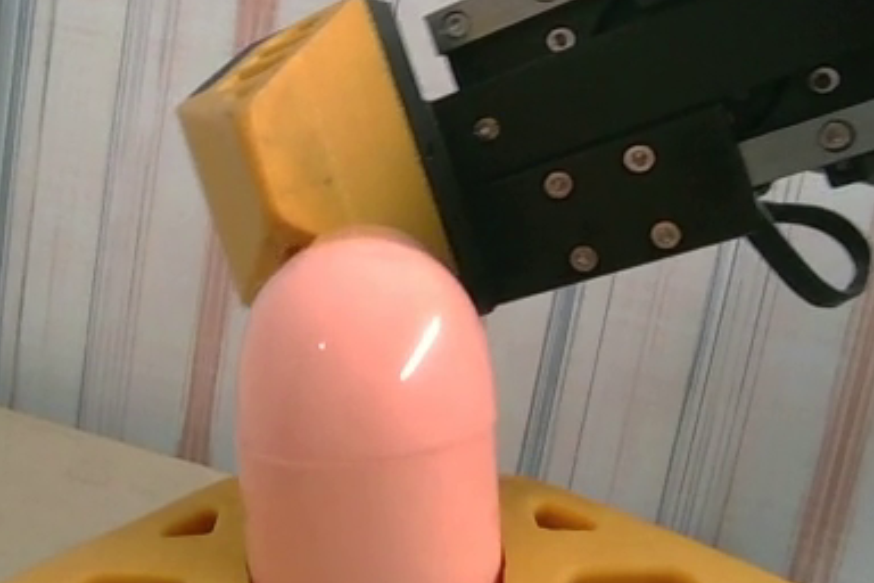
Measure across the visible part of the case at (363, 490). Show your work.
Real size ≈ 2.0 cm
Edge pixels: (243, 496), (498, 485)
Apparent size = sqrt((498 - 243)^2 + (496 - 485)^2) = 255 px
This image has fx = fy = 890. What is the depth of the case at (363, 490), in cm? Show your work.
Distance from the camera = focal length * real size / apparent size = 890 * 2.0 / 255 = 7.0 cm
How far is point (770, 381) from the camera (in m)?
0.688
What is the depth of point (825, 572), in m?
0.690
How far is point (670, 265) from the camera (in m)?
0.697
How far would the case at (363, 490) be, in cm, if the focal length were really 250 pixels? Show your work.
Distance from the camera = focal length * real size / apparent size = 250 * 2.0 / 255 = 2.0 cm
